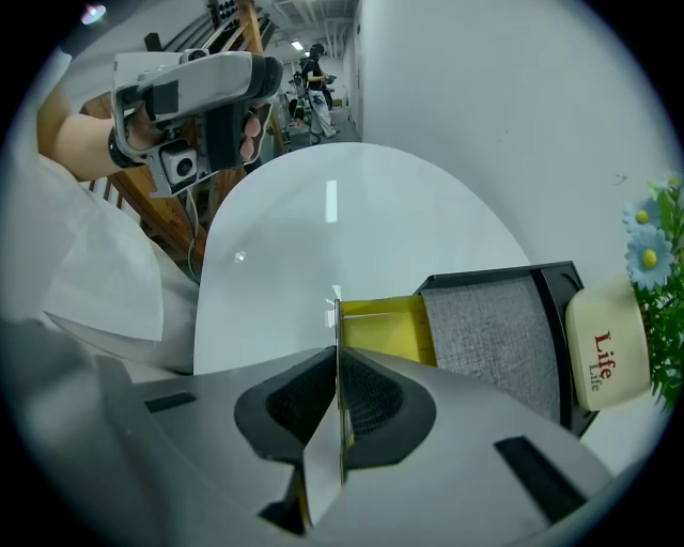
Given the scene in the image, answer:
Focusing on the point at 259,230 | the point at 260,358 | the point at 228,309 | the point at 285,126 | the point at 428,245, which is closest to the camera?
the point at 260,358

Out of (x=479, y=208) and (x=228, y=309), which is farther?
(x=479, y=208)

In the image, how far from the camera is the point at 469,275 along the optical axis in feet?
0.37

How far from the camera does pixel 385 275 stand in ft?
0.69

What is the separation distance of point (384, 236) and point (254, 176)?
354 mm

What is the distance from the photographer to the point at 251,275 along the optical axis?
8.57 inches

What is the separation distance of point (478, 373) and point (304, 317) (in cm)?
18.1

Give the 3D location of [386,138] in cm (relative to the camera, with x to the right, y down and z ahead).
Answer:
(32.1, -97.2, 96.5)

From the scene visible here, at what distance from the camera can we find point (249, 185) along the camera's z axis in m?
0.33

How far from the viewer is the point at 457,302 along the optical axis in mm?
118

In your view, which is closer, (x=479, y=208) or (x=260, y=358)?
(x=260, y=358)

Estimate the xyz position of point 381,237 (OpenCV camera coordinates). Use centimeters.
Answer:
(5.8, -5.0, 23.7)

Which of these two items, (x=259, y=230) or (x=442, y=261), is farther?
(x=259, y=230)

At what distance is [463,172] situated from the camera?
0.36 meters

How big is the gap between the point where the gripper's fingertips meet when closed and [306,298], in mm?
102

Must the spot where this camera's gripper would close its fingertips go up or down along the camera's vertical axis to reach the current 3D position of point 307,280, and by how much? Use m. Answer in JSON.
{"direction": "up", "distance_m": 0.040}

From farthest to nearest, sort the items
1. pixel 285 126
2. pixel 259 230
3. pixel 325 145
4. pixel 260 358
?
pixel 285 126, pixel 325 145, pixel 259 230, pixel 260 358

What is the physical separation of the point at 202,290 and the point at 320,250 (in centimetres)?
20.0

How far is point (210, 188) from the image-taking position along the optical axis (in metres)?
0.97

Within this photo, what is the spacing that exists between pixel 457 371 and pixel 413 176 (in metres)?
0.37

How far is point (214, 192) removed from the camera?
97.6 centimetres

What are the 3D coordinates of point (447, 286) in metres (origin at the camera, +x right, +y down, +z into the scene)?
(0.090, 0.014, 0.124)

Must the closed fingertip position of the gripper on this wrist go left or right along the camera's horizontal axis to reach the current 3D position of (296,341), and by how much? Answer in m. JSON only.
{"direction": "left", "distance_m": 0.046}

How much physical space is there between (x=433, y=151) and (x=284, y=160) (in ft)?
1.76

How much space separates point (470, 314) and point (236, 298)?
0.27 m

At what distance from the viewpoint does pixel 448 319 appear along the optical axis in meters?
0.11

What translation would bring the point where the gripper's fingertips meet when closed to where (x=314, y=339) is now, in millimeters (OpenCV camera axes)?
(-25, 26, 69)
